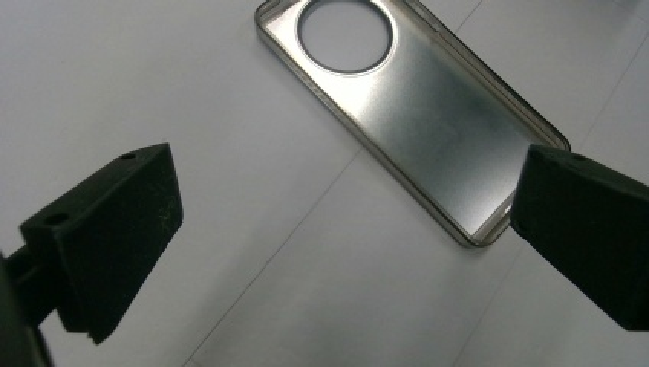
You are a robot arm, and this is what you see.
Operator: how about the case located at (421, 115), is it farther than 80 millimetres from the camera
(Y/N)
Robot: Y
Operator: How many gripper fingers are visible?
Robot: Two gripper fingers are visible.
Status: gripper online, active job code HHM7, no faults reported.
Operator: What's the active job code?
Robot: The active job code is HHM7.
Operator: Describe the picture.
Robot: A phone case with a large round opening lies on a white surface between two black gripper fingers.
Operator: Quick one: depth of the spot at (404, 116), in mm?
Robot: 174
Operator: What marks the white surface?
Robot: Thin dark straight lines run across the white surface.
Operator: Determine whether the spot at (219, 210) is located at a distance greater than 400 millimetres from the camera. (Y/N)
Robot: N
